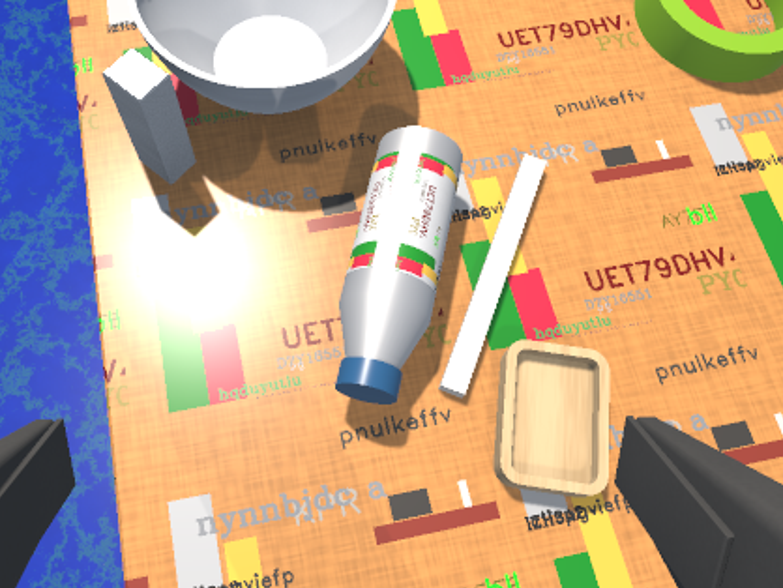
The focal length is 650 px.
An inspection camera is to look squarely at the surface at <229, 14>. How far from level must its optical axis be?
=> 42 deg
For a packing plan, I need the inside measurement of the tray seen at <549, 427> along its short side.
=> 0.041 m
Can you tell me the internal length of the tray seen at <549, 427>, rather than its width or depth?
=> 0.063 m
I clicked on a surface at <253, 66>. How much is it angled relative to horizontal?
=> 0 deg
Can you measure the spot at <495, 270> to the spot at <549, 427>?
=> 0.086 m
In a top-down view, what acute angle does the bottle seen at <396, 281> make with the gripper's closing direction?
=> 76 deg
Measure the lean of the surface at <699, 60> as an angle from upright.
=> 0 deg
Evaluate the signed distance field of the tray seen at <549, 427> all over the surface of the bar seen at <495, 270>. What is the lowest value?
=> 0.012 m
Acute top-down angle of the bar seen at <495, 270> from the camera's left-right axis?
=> 70 deg
